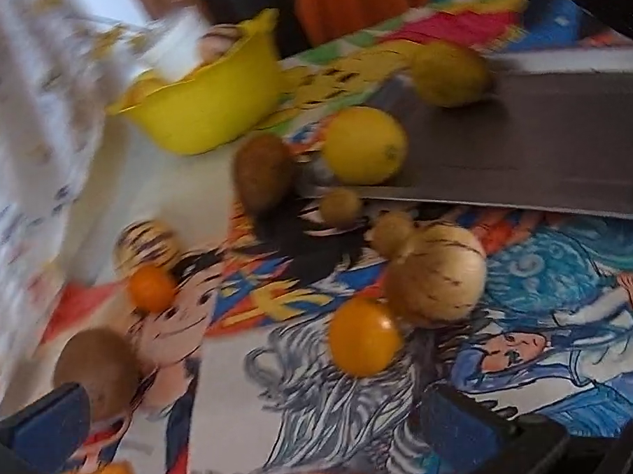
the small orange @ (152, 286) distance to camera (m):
0.353
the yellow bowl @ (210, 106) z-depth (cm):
51.1
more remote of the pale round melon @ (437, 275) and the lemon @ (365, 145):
lemon
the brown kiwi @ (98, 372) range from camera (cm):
27.9
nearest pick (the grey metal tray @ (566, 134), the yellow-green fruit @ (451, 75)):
grey metal tray
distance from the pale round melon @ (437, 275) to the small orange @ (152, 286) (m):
0.208
